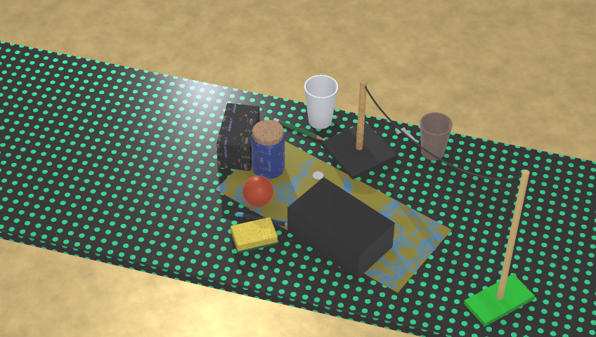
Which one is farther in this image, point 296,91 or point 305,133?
point 296,91

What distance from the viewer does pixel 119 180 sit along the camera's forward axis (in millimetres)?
2712

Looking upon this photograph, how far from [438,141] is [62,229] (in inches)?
32.20

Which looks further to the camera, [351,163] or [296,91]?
[296,91]

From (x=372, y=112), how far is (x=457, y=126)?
25.8cm

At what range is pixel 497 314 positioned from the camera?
96.79 inches

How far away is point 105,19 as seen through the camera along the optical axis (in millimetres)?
4070

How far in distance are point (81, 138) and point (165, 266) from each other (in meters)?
0.419

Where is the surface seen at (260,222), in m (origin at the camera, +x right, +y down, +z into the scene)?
(-0.078, 0.112, 2.597)

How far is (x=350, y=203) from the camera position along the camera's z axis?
256.6cm

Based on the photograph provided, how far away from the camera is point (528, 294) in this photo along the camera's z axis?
2492 millimetres

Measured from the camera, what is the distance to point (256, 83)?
3868 millimetres

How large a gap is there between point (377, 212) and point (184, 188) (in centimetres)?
43.1

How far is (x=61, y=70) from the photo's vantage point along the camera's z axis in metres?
2.948

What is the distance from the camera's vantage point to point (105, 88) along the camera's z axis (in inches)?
114.52

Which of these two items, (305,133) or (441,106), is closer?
(305,133)

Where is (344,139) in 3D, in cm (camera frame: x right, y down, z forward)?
(10.2, -6.4, 278.2)
